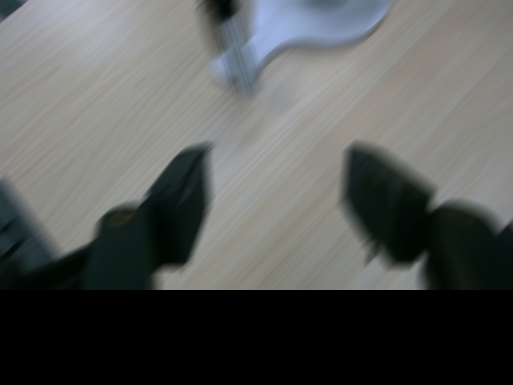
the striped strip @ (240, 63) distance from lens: 22 cm
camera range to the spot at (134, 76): 32 cm
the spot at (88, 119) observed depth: 31 cm
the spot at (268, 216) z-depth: 28 cm
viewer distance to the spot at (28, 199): 29 cm
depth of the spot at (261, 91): 30 cm
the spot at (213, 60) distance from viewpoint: 30 cm
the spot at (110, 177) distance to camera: 29 cm
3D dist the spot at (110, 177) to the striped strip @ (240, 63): 20 cm
